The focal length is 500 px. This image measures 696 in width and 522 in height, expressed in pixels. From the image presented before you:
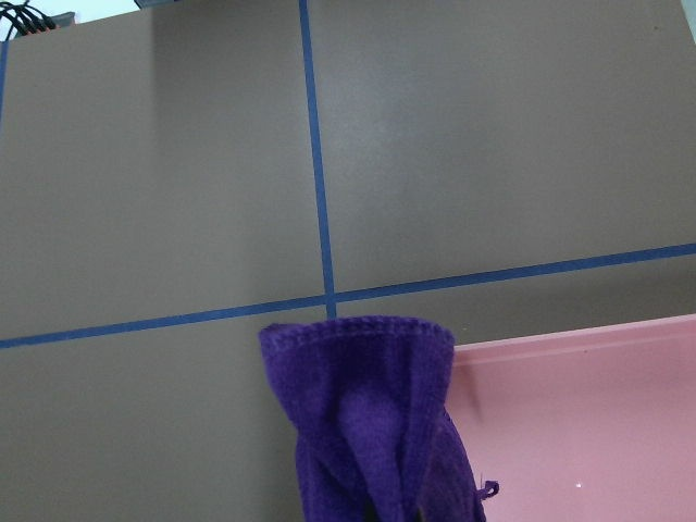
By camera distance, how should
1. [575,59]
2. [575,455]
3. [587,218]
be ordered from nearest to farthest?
[575,455] < [587,218] < [575,59]

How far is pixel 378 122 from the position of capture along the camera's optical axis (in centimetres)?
54.6

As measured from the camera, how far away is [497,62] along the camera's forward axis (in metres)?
0.541

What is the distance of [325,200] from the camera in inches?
21.04

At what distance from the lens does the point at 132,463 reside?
0.499 m

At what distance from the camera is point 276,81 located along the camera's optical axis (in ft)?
1.900

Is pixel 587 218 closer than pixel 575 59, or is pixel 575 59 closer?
pixel 587 218

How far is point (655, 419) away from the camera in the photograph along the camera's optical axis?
1.418 feet

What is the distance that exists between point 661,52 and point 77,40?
684 mm

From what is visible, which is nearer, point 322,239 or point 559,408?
point 559,408

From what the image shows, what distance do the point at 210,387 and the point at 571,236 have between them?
0.385 metres

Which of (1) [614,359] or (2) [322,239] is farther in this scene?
(2) [322,239]

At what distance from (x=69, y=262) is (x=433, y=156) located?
16.54 inches

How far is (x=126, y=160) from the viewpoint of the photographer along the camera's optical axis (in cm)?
58.5

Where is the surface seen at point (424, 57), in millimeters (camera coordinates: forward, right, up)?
(556, 83, 224)

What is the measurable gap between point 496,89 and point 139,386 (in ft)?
1.591

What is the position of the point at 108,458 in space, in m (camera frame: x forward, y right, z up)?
(0.504, -0.242, -0.200)

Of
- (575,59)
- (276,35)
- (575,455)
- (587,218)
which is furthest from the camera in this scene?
(276,35)

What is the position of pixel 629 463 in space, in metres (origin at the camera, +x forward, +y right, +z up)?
(0.427, 0.238, -0.174)

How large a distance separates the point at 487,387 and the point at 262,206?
0.294 metres

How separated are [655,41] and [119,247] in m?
0.613

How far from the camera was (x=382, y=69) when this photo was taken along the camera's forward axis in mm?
561

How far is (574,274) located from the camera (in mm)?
476
